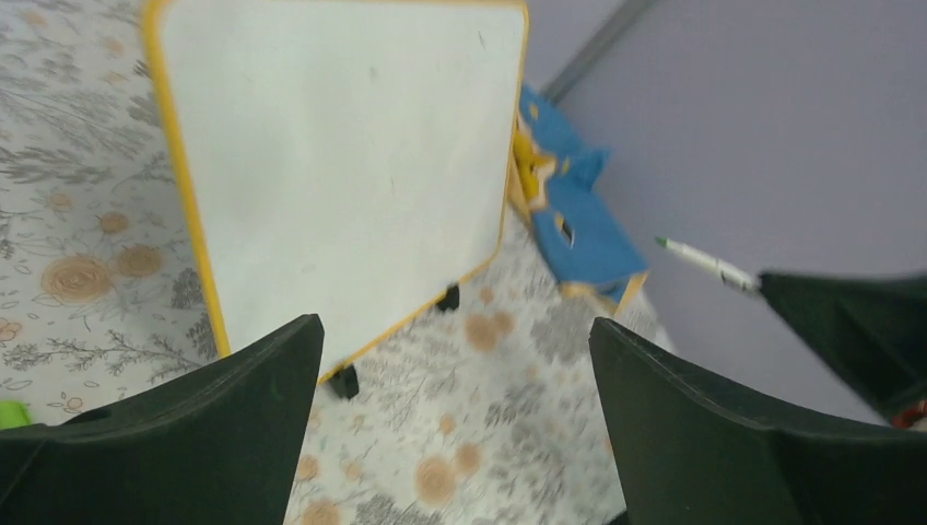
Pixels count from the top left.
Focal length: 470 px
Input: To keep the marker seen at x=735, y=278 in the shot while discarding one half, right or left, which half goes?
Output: Left
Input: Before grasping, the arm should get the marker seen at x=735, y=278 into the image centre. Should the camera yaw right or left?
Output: Right
